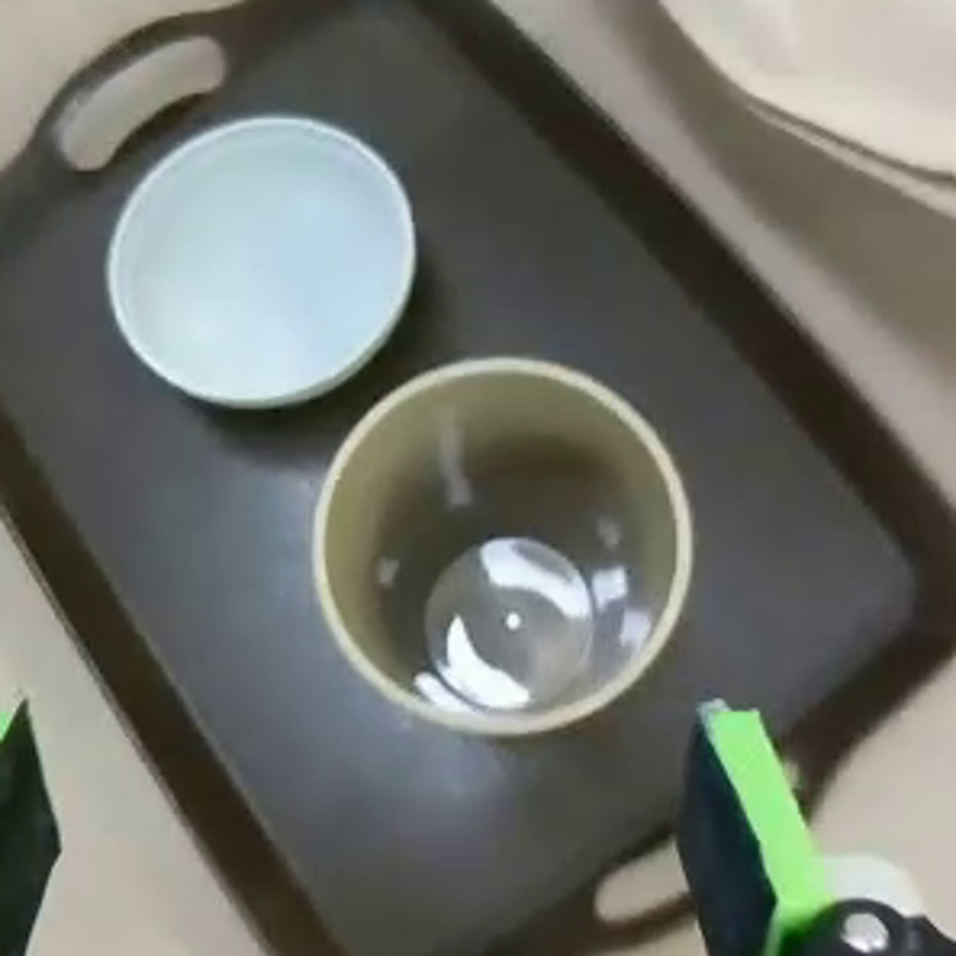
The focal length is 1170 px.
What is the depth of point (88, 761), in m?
0.430
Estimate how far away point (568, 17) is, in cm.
49.7
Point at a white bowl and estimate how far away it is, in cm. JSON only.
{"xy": [259, 262], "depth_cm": 45.3}
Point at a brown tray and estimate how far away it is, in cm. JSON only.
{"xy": [416, 867], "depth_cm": 39.5}
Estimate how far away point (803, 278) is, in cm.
44.2
